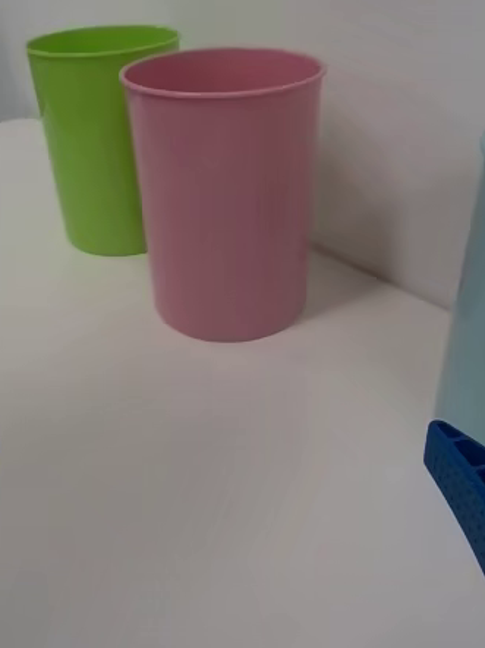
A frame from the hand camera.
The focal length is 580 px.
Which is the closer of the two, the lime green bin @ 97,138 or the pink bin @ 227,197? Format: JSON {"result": "pink bin"}
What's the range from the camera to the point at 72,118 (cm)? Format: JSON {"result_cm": 55}
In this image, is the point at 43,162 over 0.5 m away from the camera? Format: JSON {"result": true}
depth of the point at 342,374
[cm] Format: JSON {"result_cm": 49}
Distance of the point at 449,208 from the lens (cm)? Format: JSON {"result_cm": 52}
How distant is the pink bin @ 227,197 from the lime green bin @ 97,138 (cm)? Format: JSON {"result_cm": 21}
